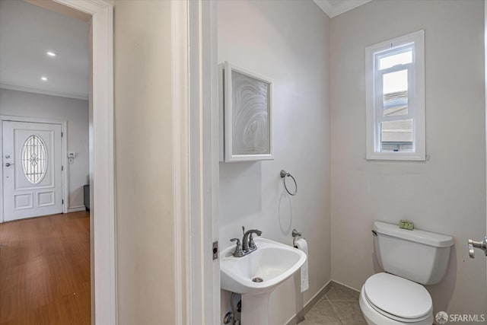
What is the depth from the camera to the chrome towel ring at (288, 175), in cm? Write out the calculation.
Edge pixels: (284, 169), (293, 196)
True span across the line of sight ≈ 21.4 cm
Span in the image = sqrt((293 - 284)^2 + (196 - 169)^2) = 28 px
Focal length ≈ 230 px
Depth = focal length * true span / span in the image = 230 * 21.4 / 28 = 175.8 cm
